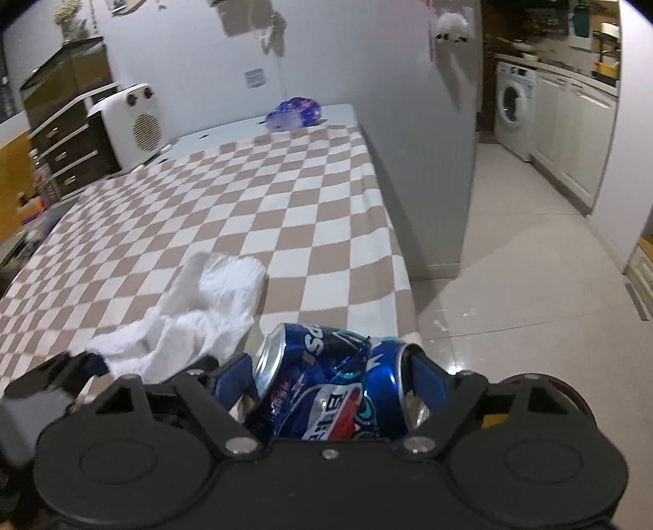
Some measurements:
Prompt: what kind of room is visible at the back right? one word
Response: Kitchen

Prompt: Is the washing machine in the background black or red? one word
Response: White

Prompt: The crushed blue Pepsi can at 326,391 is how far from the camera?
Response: Depth: 11cm.

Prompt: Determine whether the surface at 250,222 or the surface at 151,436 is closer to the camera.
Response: The surface at 151,436 is closer to the camera.

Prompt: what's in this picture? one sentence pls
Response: A black gripper holds a crushed soda can in front of a bed-like surface with a checkered cover and a crumpled white cloth, with a kitchen visible through an opening on the right.

